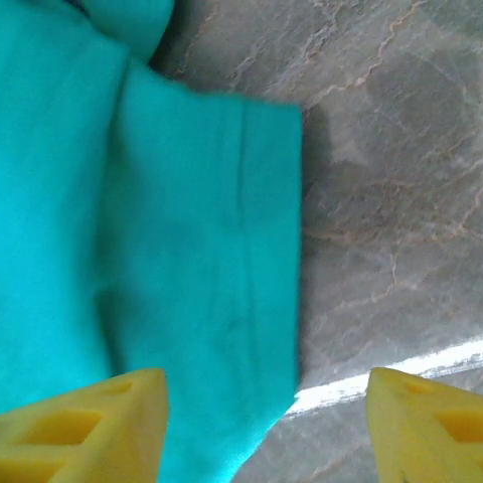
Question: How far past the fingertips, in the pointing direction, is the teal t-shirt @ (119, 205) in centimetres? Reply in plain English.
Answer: Something like 5.1cm.

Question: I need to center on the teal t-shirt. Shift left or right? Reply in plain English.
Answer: That's left.

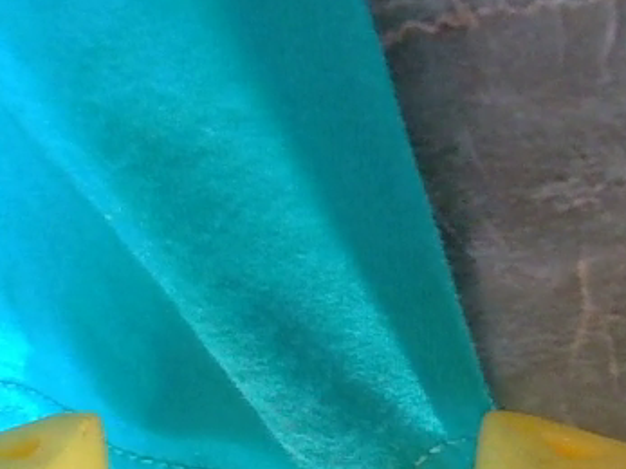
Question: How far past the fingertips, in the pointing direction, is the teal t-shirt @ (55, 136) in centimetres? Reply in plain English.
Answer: Something like 0.6cm.

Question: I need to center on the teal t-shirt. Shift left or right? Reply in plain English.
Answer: That's left.

